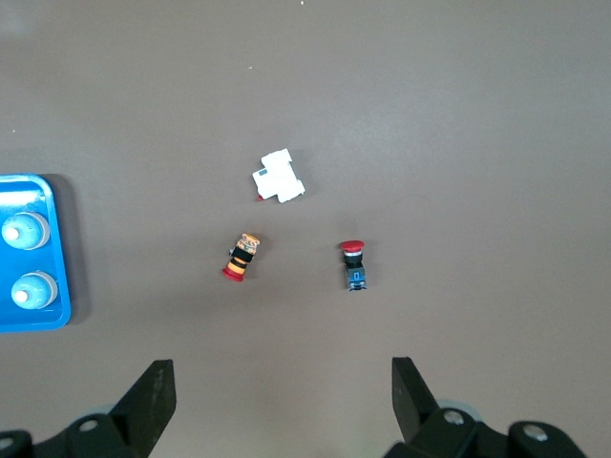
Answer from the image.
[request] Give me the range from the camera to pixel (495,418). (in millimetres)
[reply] About 678 millimetres.
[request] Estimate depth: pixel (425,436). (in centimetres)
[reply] About 9.7 centimetres.
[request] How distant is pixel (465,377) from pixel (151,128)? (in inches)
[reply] About 27.5 inches.
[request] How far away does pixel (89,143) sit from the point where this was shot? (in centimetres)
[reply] About 60.8 centimetres.
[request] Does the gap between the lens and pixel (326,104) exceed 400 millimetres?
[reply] Yes.
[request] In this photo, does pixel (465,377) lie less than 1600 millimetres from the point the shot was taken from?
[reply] Yes.
